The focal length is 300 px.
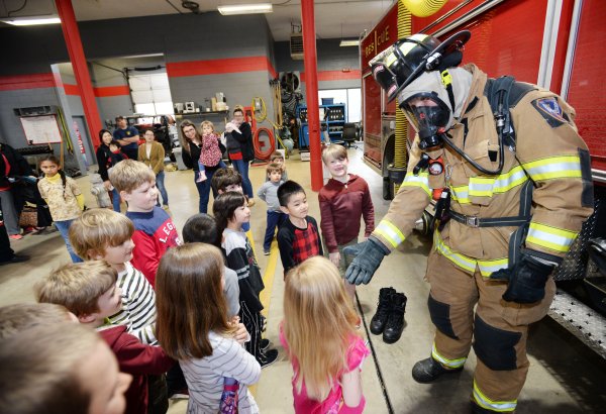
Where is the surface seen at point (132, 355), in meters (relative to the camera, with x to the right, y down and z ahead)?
(-0.67, 0.59, 1.19)

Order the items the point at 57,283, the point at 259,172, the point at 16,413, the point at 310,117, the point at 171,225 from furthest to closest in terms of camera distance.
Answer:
the point at 259,172 → the point at 310,117 → the point at 171,225 → the point at 57,283 → the point at 16,413

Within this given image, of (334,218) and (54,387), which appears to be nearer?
(54,387)

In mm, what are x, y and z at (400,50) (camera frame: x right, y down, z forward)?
(503, -806, 1562)

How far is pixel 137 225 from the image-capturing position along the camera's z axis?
209 cm

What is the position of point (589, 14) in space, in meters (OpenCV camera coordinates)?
(1.58, -1.06, 1.67)

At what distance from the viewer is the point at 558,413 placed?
6.12 ft

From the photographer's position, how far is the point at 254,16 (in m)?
11.8

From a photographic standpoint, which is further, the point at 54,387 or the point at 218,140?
the point at 218,140

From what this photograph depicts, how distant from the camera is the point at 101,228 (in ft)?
5.76

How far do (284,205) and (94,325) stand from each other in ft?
4.67

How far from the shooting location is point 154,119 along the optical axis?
17594mm

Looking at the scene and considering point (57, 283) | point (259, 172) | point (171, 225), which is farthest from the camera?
point (259, 172)

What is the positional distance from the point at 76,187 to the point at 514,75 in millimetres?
5261

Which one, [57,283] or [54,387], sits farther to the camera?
[57,283]

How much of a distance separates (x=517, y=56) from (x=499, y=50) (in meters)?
0.23

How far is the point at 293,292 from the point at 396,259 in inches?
118

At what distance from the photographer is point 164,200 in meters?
6.74

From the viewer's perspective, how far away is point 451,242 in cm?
170

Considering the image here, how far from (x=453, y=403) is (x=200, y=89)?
1303 centimetres

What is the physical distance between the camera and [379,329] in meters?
2.65

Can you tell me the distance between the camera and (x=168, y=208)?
22.4 ft

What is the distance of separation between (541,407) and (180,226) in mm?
5390
